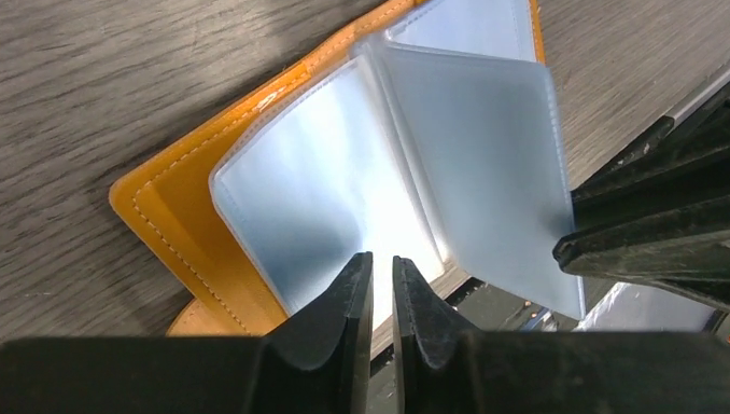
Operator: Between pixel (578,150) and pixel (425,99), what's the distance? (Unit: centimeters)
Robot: 14.4
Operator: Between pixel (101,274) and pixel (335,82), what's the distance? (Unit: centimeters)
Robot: 7.8
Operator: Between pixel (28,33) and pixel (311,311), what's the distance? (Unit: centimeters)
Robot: 7.8
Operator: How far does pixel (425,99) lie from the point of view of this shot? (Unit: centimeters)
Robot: 13.5
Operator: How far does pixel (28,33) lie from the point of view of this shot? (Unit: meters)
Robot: 0.094
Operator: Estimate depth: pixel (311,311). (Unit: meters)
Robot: 0.097
